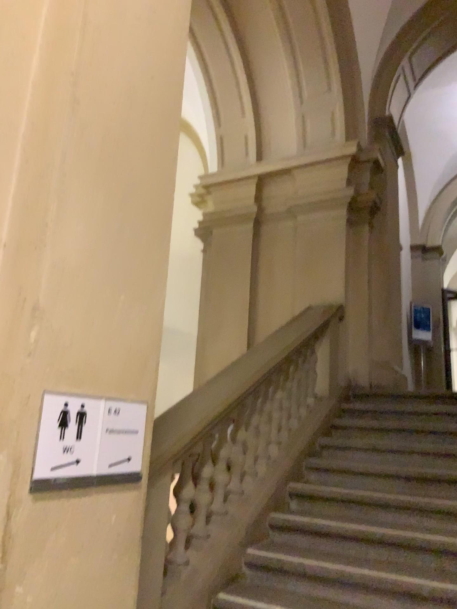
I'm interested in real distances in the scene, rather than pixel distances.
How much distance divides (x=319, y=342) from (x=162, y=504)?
8.85 feet

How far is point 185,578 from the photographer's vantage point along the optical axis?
254 centimetres

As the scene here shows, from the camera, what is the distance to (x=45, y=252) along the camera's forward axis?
1331mm

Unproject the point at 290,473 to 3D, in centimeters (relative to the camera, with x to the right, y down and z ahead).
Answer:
(42, 118, 354)

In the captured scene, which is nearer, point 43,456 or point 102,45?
point 43,456

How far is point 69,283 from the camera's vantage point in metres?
1.38

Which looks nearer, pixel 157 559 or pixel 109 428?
pixel 109 428

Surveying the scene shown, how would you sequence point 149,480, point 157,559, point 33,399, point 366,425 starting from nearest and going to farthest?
point 33,399 → point 157,559 → point 149,480 → point 366,425

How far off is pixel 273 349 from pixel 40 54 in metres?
2.69

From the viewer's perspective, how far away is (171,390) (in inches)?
116

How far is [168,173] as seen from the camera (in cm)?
186

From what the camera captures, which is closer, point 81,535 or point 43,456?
point 43,456

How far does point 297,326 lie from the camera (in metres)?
4.26

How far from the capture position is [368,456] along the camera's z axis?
3658mm

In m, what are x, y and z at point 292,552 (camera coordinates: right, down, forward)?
(0.36, 1.40, 2.87)

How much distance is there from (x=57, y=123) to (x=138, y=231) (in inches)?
15.8

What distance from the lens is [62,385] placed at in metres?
1.34

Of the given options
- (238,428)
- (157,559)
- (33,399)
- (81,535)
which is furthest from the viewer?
(238,428)

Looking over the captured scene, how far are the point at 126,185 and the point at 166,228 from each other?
0.77 ft

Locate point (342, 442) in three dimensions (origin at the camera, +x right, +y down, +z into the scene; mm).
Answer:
(875, 1080, 3947)

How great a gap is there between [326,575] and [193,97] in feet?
7.96

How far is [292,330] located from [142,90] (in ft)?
9.01

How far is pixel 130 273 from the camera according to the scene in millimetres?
1620
